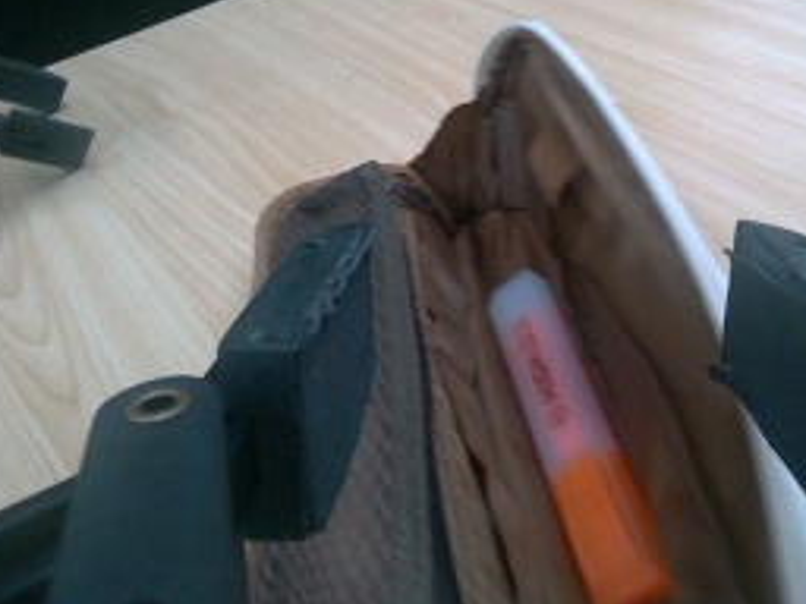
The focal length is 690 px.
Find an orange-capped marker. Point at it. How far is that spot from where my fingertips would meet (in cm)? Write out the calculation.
Where the fingertips would meet: at (547, 272), depth ≈ 11.2 cm
Orange-capped marker: at (568, 435), depth ≈ 20.4 cm
Ahead = object depth - fingertip depth = 20.4 - 11.2 = 9.2 cm
Right of the fingertips ≈ 1.4 cm
Down from the fingertips ≈ 5.4 cm
Total distance = √(ahead² + right² + down²) = √(9.2² + 1.4² + 5.4²) = 10.8 cm
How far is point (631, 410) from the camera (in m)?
0.195
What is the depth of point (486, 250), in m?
0.269
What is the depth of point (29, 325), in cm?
28.7
